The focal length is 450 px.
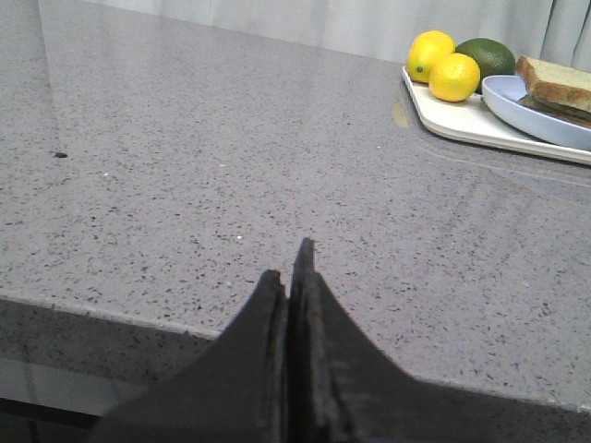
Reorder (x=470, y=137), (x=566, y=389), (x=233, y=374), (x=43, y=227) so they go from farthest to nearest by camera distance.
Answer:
(x=470, y=137)
(x=43, y=227)
(x=566, y=389)
(x=233, y=374)

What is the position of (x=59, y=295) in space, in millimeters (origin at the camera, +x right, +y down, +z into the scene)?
(-99, 40, 191)

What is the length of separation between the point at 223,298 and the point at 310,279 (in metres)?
0.103

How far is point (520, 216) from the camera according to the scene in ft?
1.058

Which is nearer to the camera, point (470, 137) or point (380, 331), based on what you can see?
point (380, 331)

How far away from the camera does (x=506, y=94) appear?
544 mm

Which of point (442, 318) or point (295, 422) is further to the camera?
point (442, 318)

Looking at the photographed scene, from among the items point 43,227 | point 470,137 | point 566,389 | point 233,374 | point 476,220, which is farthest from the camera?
point 470,137

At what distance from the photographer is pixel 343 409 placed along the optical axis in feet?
0.202

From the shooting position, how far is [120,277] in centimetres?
20.6

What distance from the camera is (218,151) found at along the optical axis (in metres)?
0.338

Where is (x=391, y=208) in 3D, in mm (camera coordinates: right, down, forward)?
(64, 5, 303)

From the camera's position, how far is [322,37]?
73.3 centimetres

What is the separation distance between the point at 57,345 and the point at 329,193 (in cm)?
18.1

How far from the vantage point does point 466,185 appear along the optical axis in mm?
355

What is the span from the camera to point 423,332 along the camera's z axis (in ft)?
0.675

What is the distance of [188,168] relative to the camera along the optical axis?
30.7 cm

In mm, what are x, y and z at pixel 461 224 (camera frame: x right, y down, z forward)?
(108, 16, 298)

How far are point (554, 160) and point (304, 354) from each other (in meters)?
0.432

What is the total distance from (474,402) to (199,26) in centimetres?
68.8

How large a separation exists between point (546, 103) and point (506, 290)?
1.025 feet

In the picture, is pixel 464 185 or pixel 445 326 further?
pixel 464 185

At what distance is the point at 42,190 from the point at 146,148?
8.3 centimetres
